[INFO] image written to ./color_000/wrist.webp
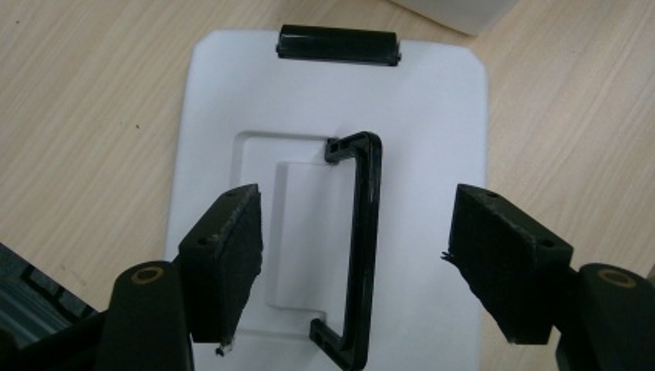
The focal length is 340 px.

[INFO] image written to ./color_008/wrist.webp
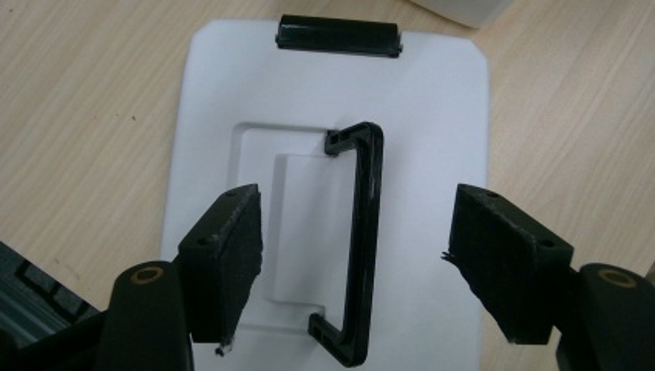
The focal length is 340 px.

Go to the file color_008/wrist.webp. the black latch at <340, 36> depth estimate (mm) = 187
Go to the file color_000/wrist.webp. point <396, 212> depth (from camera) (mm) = 186
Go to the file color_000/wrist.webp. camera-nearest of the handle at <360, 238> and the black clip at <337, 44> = handle
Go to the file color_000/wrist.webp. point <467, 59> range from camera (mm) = 193
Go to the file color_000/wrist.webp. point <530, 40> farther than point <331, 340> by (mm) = 61
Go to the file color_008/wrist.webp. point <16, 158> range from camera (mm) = 215
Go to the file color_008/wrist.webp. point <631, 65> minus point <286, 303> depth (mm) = 33
